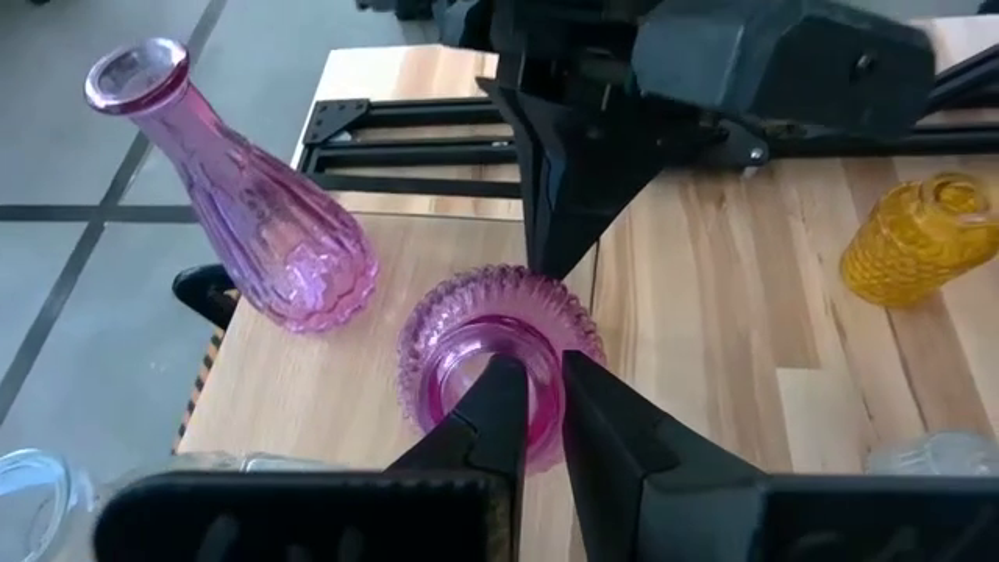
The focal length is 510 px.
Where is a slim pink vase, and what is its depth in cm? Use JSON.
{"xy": [289, 242], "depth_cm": 22.9}
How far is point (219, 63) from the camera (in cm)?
204.2
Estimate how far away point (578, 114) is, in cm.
15.0
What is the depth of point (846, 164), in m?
0.454
